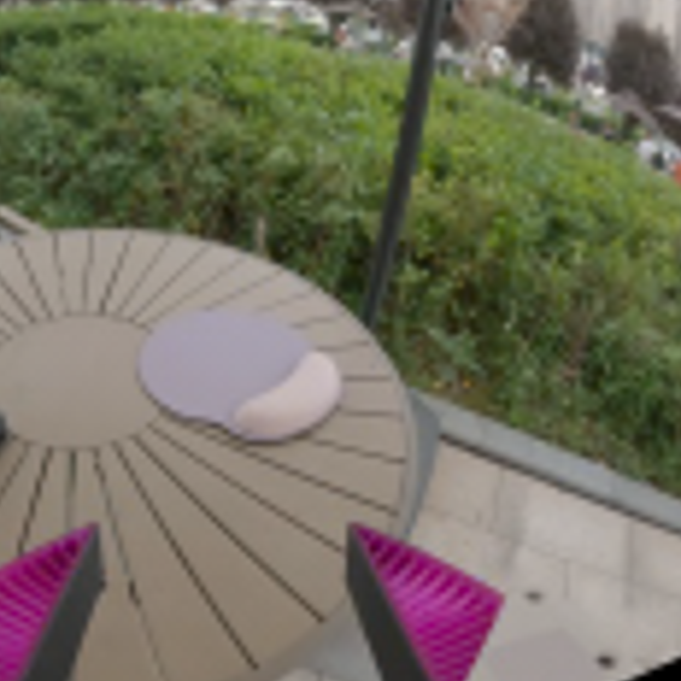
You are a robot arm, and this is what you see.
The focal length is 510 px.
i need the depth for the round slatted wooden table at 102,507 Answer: Approximately 421 mm.
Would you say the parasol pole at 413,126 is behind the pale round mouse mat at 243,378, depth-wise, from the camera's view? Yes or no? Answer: Yes.
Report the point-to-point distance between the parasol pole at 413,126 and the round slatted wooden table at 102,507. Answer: Approximately 947 mm.
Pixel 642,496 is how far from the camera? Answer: Approximately 1708 mm.
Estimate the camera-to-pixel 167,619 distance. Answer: Approximately 354 mm.
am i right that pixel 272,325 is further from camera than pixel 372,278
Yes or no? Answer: No.
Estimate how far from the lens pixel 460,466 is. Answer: Approximately 1687 mm.
